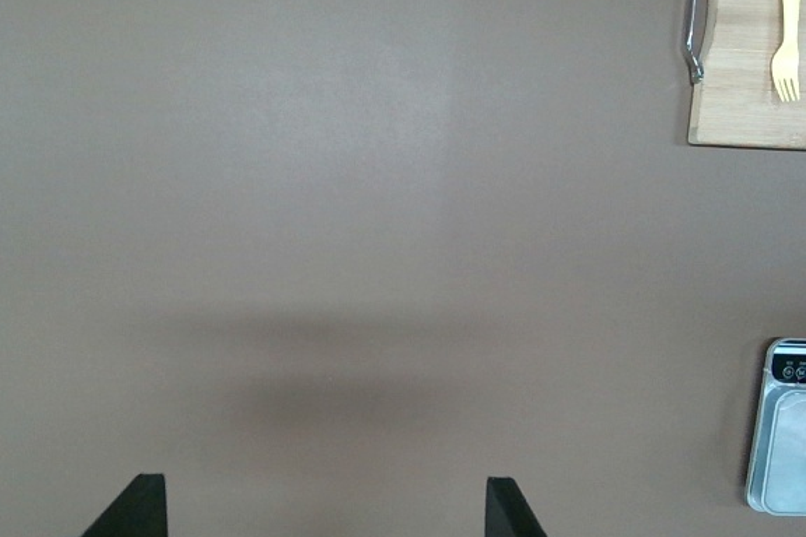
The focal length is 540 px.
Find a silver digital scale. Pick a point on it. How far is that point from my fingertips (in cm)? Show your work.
Where the fingertips would meet: pixel (328, 489), depth ≈ 16.4 cm
Silver digital scale: pixel (775, 477), depth ≈ 58.9 cm
Ahead = object depth - fingertip depth = 58.9 - 16.4 = 42.5 cm
Right of the fingertips ≈ 46.3 cm
Down from the fingertips ≈ 14.9 cm
Straight-line distance = sqrt(ahead^2 + right^2 + down^2) = sqrt(42.5^2 + 46.3^2 + 14.9^2) = 64.6 cm
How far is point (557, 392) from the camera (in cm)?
60.0
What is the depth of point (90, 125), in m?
0.540
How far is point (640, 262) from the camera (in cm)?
57.9
